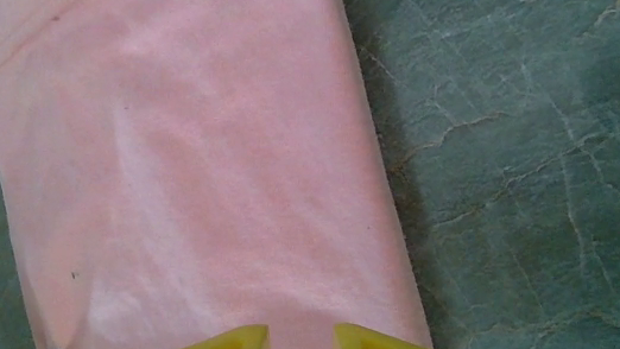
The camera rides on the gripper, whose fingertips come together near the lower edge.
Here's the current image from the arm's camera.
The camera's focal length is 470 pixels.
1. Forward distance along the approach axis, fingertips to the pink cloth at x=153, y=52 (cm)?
9.6 centimeters along the approach axis.
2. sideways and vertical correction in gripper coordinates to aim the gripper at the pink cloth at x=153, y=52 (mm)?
Move the gripper 52 millimeters left and 38 millimeters up.
